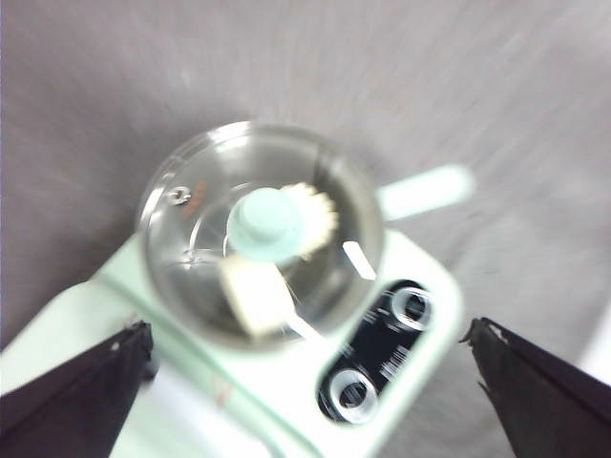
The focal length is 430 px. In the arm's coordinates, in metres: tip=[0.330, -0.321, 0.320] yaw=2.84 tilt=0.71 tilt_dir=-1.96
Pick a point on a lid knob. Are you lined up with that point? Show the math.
Lid knob: at (266, 225)
Spot straight below the gripper: (295, 368)
Error right in the picture ≈ -0.019 m
Error up in the picture ≈ 0.068 m
Picture right, in the arm's axes = (cos(yaw), sin(yaw)) = (cos(2.84), sin(2.84)) = (-0.955, 0.297)
Picture up, in the arm's axes = (-sin(yaw), cos(yaw)) = (-0.297, -0.955)
Move = error right × picture right + error up × picture up = -0.019 × (-0.955, 0.297) + 0.068 × (-0.297, -0.955) = (-0.002, -0.071) m
Target = tip + move = (0.330, -0.321) + (-0.002, -0.071) = (0.328, -0.392) m
Length of the move = √((-0.002)² + (-0.071)²) = 0.071 m
Lined up (within 0.02 m)? 0.071 ≥ 0.02, so no
